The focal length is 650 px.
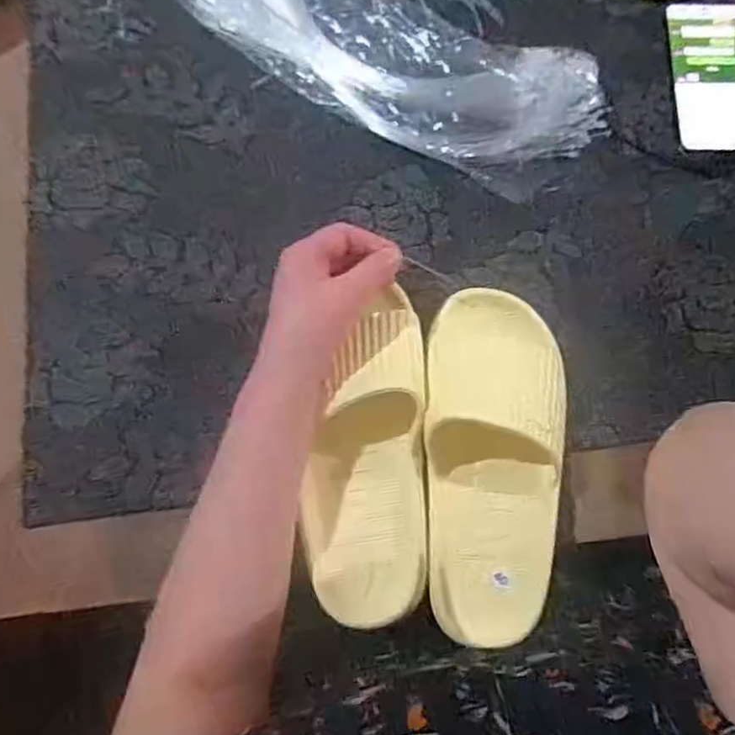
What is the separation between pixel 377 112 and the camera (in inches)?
23.01

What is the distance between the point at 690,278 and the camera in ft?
1.725

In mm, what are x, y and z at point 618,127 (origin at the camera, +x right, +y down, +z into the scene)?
(225, -210, 574)

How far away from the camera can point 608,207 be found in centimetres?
54.9

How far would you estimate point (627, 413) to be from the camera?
1.611 feet

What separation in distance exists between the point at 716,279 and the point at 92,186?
528mm

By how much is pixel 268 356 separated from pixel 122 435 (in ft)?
0.504

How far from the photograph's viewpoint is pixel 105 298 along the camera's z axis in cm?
54.5

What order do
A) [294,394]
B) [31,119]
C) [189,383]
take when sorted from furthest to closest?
1. [31,119]
2. [189,383]
3. [294,394]

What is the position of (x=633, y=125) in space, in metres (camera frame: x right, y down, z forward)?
(0.238, -0.211, 0.572)

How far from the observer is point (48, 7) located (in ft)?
2.113

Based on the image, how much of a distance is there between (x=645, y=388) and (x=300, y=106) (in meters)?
0.378

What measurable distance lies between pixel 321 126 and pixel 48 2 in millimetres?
284

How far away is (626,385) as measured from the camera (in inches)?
19.72

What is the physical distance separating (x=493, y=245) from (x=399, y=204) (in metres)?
0.086

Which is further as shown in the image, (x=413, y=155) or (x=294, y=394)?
(x=413, y=155)

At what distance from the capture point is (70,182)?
584 millimetres

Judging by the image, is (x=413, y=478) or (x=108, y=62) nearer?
(x=413, y=478)

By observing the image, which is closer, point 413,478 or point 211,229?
point 413,478

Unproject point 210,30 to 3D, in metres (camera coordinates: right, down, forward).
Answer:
(-0.135, -0.297, 0.622)

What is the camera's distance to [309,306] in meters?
0.447

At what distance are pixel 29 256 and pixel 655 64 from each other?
1.869 ft

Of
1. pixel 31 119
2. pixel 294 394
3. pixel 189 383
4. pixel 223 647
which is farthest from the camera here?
pixel 31 119
